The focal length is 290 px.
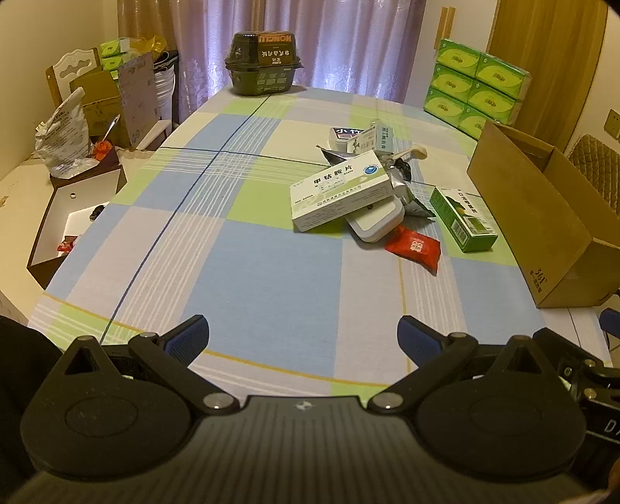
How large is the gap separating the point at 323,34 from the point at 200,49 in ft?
2.325

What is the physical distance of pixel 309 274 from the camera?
0.311m

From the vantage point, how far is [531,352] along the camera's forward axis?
67 millimetres

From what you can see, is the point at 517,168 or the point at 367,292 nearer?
the point at 367,292

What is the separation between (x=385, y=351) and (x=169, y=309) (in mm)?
215

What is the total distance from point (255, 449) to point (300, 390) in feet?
0.645

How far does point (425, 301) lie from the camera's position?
0.976 ft

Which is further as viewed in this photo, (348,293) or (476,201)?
(476,201)

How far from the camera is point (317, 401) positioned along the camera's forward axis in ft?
0.197

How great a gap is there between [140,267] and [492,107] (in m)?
0.844

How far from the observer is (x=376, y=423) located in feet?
0.171

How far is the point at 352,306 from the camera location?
0.944 ft

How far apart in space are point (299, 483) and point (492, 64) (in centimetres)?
86.0

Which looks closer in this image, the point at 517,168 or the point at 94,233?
the point at 94,233

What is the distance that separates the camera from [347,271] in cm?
31.8

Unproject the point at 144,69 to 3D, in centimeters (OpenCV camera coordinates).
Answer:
(-74.6, -83.2, 100.4)

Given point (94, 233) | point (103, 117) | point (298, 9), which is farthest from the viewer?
point (298, 9)

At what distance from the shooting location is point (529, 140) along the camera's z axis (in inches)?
17.13

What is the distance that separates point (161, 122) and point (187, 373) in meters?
1.579

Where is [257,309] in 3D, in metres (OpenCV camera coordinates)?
(-0.046, 0.060, 0.275)

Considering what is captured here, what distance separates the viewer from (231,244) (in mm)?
330

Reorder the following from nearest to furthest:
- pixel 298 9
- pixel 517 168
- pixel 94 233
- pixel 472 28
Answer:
1. pixel 94 233
2. pixel 517 168
3. pixel 472 28
4. pixel 298 9

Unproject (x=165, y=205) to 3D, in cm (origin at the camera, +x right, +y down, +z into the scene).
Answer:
(-19.3, -5.9, 36.7)
